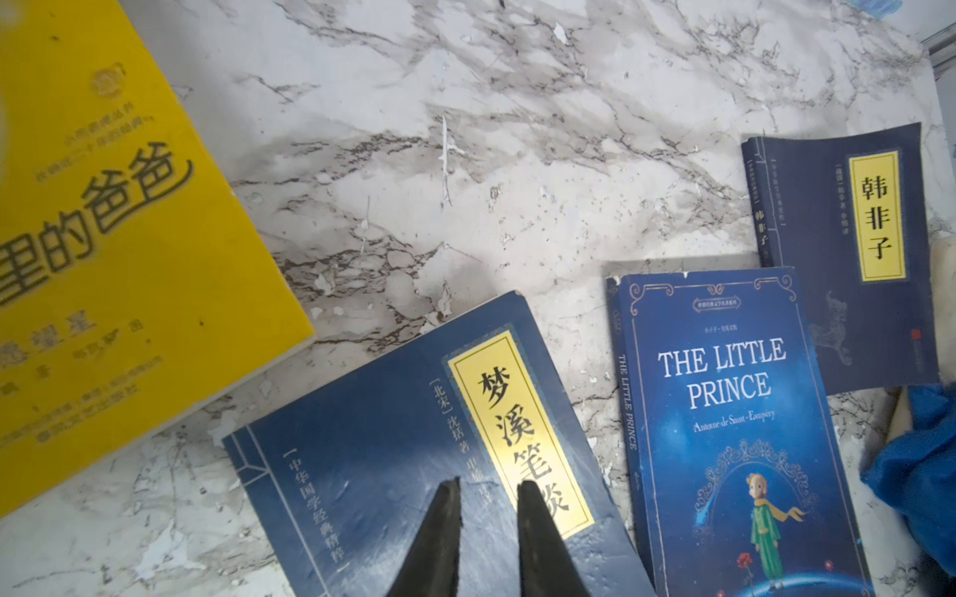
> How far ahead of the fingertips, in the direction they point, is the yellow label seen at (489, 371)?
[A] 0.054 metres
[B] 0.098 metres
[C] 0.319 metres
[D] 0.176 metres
A
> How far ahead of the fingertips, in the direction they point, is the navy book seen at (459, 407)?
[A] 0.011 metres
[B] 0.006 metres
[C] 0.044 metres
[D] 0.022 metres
C
